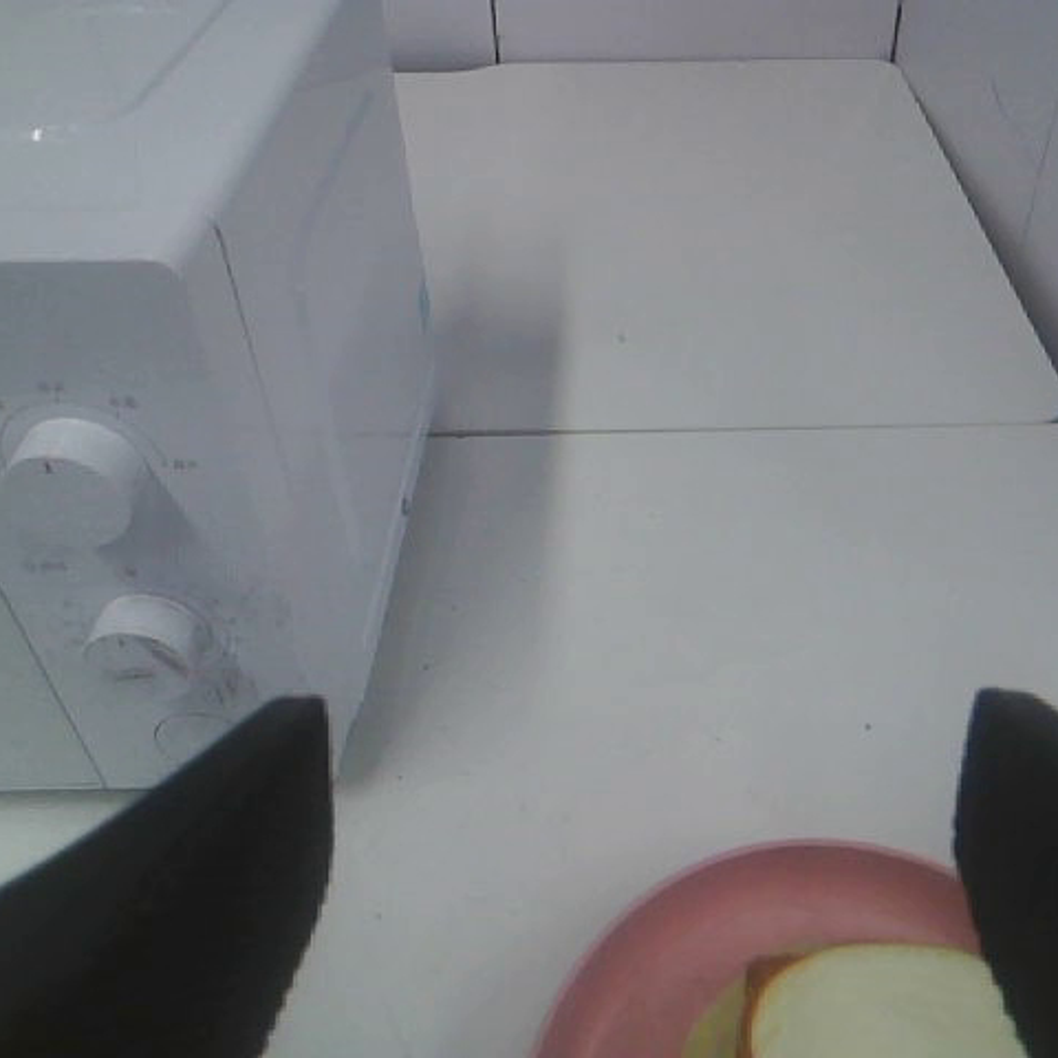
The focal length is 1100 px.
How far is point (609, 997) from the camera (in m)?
0.380
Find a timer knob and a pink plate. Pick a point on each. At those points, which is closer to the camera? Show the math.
Timer knob: pixel (76, 479), depth: about 32.2 cm
Pink plate: pixel (757, 902), depth: about 40.6 cm
Comparison: 32.2 < 40.6
Closer to the camera: timer knob
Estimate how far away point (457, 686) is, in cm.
50.6
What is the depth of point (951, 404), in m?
0.666
